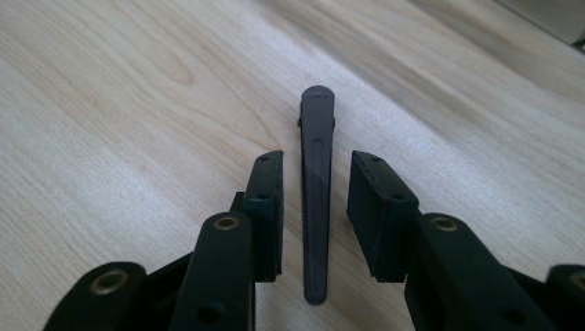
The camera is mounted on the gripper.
A ruler laid along the slim dark clip at (315, 200) would read about 75 millimeters.
In reality, the slim dark clip at (315, 200) is 10 millimeters wide.
